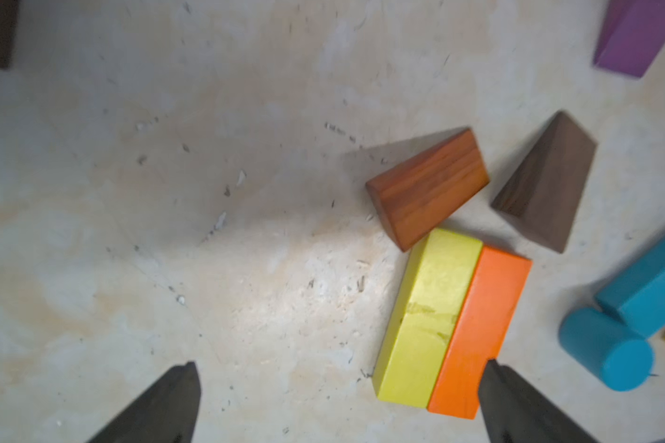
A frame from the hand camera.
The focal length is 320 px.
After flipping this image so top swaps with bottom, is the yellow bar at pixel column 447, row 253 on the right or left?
right

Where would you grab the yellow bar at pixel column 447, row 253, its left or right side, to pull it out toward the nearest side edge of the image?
right

